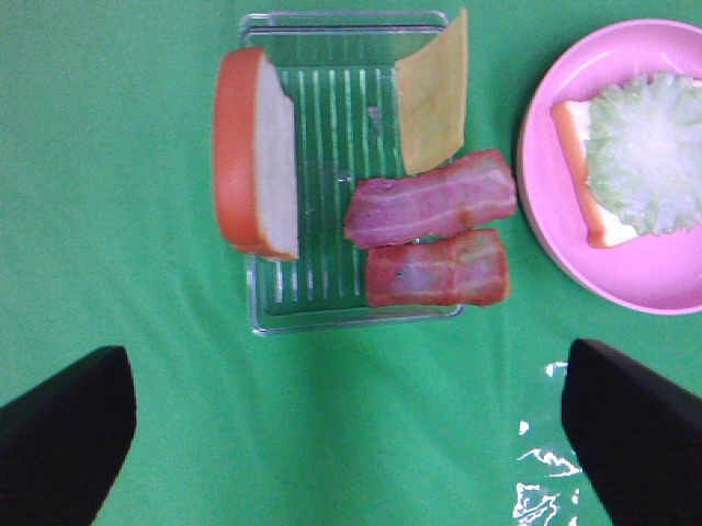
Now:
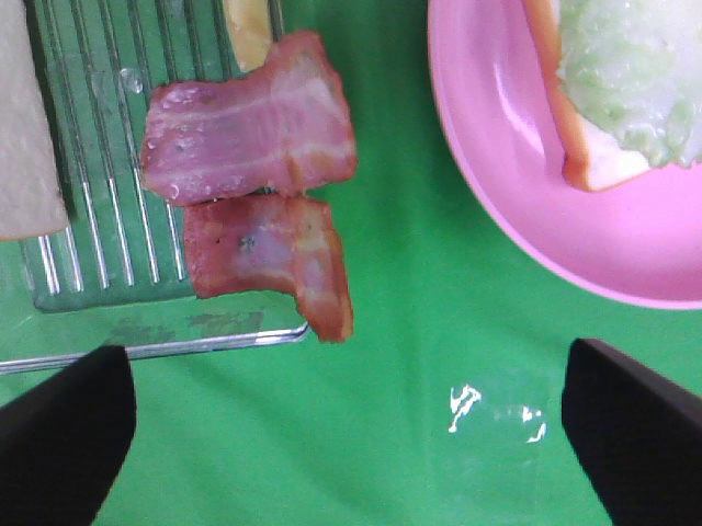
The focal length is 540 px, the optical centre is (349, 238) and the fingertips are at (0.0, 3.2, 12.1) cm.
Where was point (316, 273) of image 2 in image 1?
[482, 269]
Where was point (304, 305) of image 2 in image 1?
[460, 296]
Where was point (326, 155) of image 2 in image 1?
[496, 204]
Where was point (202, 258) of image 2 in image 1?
[375, 281]
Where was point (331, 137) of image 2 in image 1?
[502, 195]
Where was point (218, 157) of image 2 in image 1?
[390, 221]
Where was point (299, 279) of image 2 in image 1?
[459, 281]
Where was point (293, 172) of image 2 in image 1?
[465, 218]
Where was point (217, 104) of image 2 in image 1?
[394, 192]
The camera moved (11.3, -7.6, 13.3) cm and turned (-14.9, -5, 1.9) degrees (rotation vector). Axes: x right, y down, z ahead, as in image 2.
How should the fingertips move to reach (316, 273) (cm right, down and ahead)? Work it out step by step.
In image 1: (482, 269)
Lens distortion: small
Without the rotation = (482, 269) rotated by (14.9, 5, -1.9) degrees = (535, 120)
Parallax in x = 535 - 316 = 219 px
Pixels from centre = 535 - 349 = 186 px
Depth = (focal length * move right - pixels from centre * move ahead) / parallax = (540 * 11.3 - 186 * 13.3) / 219 = (6102 - 2473.8) / 219 = 3628.2 / 219 = 16.6 cm
Right of the camera = (x - centre x) * depth / focal length = (316 - 349) * 16.6 / 540 = -1.0 cm
Down from the camera = (y - centre y) * depth / focal length = (273 - 238) * 16.6 / 540 = 1.1 cm
From the fingertips = (right, down, depth) - fingertips = (-1.0, 1.1, 16.6) - (0.0, 3.2, 12.1) = (-1.0, -2.1, 4.5) cm
Would closing now pinch that exact spot? no
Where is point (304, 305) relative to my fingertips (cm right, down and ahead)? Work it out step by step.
In image 1: (460, 296)
Lens distortion: small
Without the rotation = (460, 296) rotated by (14.9, 5, -1.9) degrees = (511, 150)
Parallax in x = 511 - 304 = 207 px
Pixels from centre = 511 - 349 = 162 px
Depth = (focal length * move right - pixels from centre * move ahead) / parallax = (540 * 11.3 - 162 * 13.3) / 207 = (6102 - 2154.6) / 207 = 3947.4 / 207 = 19.1 cm
Right of the camera = (x - centre x) * depth / focal length = (304 - 349) * 19.1 / 540 = -1.6 cm
Down from the camera = (y - centre y) * depth / focal length = (305 - 238) * 19.1 / 540 = 2.4 cm
From the fingertips = (right, down, depth) - fingertips = (-1.6, 2.4, 19.1) - (0.0, 3.2, 12.1) = (-1.6, -0.8, 7.0) cm
Would closing now pinch that exact spot? no
